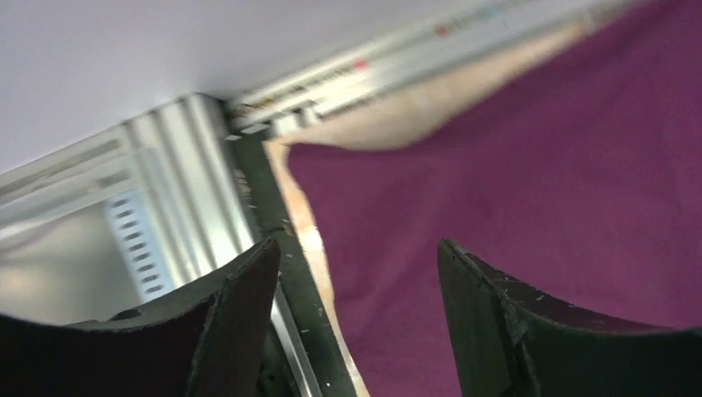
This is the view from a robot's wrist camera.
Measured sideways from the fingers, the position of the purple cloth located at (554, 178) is 0.152 m to the right.
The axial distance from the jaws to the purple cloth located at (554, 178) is 0.107 m.
